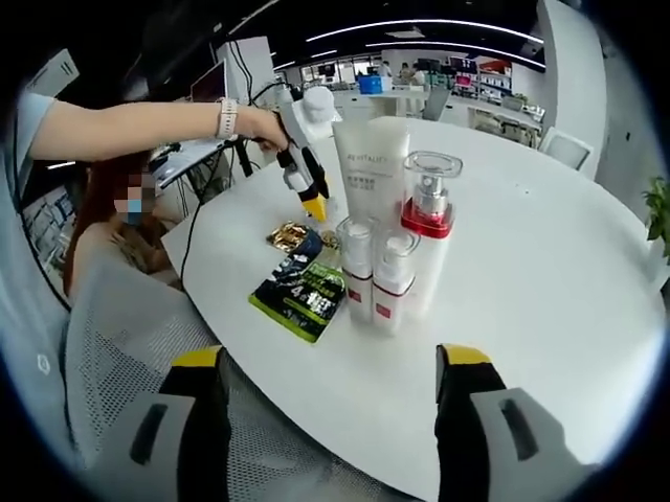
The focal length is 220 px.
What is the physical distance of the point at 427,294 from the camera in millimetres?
186

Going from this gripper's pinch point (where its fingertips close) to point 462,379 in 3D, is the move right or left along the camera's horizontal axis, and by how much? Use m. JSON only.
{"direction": "right", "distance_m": 0.043}

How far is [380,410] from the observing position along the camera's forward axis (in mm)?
157

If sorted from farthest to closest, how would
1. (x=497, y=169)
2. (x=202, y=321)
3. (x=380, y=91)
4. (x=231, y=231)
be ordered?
(x=380, y=91) > (x=497, y=169) > (x=231, y=231) > (x=202, y=321)

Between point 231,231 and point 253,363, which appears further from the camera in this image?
point 231,231

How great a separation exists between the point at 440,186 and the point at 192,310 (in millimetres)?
344

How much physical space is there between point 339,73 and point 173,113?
5.765m

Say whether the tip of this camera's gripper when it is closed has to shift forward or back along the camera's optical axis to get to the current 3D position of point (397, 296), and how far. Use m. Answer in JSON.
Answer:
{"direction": "forward", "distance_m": 0.028}

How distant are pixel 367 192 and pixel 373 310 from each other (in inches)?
4.03

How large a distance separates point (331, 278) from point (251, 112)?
243 millimetres

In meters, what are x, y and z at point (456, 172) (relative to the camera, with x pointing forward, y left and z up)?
(0.112, -0.075, 0.048)

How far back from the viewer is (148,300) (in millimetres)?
212

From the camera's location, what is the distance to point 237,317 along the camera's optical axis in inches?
9.98

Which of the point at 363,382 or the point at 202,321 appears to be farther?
the point at 202,321

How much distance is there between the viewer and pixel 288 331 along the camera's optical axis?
0.762ft

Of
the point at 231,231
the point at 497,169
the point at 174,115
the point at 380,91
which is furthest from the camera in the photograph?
the point at 380,91

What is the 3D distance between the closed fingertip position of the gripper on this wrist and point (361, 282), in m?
0.057

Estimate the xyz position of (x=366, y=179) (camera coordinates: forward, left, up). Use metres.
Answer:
(0.155, -0.025, 0.053)

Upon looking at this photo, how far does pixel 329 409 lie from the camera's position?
164mm

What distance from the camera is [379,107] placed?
227.8 centimetres

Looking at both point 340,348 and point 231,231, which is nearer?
point 340,348

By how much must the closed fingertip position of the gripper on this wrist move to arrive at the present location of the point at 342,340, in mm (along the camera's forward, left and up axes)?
(88, 1, -38)

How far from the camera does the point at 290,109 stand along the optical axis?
238 millimetres

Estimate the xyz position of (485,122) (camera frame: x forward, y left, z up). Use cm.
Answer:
(268.1, -267.3, 224.9)

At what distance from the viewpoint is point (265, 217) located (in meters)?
0.412

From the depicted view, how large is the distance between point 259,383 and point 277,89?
3.799 meters

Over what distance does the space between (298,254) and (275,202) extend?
0.182 meters
